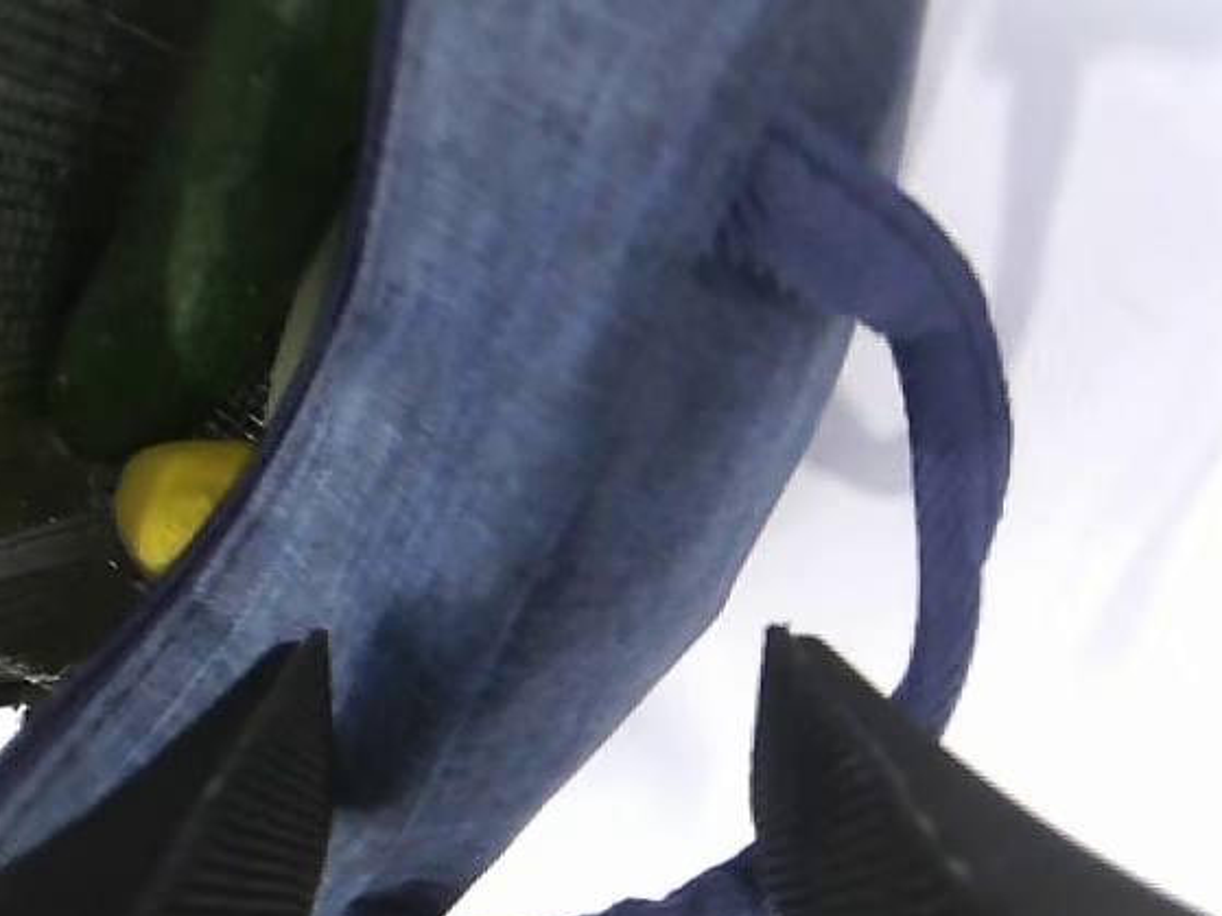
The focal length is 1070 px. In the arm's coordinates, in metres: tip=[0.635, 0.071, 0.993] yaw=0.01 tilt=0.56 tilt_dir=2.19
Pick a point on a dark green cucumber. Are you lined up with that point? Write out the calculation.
Dark green cucumber: pixel (175, 326)
Going straight down, the gripper lands at: (744, 593)
Gap right in the image ≈ -0.089 m
Gap up in the image ≈ 0.057 m
Image right, in the arm's axes = (cos(yaw), sin(yaw)) = (cos(0.01), sin(0.01)) = (1.000, 0.010)
Image up, in the arm's axes = (-sin(yaw), cos(yaw)) = (-0.010, 1.000)
Move = gap right × image right + gap up × image up = -0.089 × (1.000, 0.010) + 0.057 × (-0.010, 1.000) = (-0.090, 0.056) m
Target = tip + move = (0.635, 0.071) + (-0.090, 0.056) = (0.545, 0.127) m
Length of the move = √((-0.090)² + 0.056²) = 0.106 m
Lined up (within 0.02 m)? 0.106 ≥ 0.02, so no
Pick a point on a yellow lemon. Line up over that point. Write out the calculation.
Yellow lemon: pixel (175, 482)
Going straight down, the gripper lands at: (744, 593)
Gap right in the image ≈ -0.098 m
Gap up in the image ≈ 0.029 m
Image right, in the arm's axes = (cos(yaw), sin(yaw)) = (cos(0.01), sin(0.01)) = (1.000, 0.010)
Image up, in the arm's axes = (-sin(yaw), cos(yaw)) = (-0.010, 1.000)
Move = gap right × image right + gap up × image up = -0.098 × (1.000, 0.010) + 0.029 × (-0.010, 1.000) = (-0.098, 0.028) m
Target = tip + move = (0.635, 0.071) + (-0.098, 0.028) = (0.537, 0.099) m
Length of the move = √((-0.098)² + 0.028²) = 0.102 m
Lined up before moving (within 0.02 m)? 0.102 ≥ 0.02, so no
